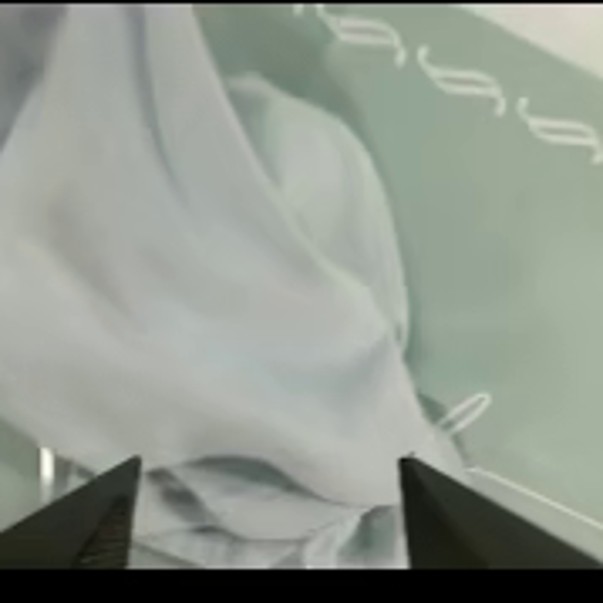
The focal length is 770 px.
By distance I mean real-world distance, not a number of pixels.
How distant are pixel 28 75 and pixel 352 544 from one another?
0.195 meters

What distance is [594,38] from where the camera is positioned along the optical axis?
244mm

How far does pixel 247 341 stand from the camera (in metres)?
0.260

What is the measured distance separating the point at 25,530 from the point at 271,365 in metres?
0.128

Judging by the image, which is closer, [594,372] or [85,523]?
[85,523]

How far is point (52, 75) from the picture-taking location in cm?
23.8

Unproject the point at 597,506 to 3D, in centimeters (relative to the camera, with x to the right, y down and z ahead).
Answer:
(11.1, 7.8, 29.5)

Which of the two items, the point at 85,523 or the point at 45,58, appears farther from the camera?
the point at 45,58

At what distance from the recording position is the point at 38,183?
0.246 metres

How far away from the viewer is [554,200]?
0.260 m

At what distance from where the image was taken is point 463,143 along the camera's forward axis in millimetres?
254

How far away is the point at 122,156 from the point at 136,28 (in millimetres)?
38

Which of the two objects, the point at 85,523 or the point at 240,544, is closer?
the point at 85,523

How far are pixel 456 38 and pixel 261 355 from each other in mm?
118

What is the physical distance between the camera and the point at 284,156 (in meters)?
0.249

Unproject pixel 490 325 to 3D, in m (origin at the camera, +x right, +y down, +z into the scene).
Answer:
(0.066, 0.008, 0.272)

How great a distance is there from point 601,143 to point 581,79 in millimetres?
21

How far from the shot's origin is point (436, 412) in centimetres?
28.2

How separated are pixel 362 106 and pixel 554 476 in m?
0.153

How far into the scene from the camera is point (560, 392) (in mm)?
281

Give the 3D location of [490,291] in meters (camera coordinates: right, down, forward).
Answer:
(0.065, -0.003, 0.269)
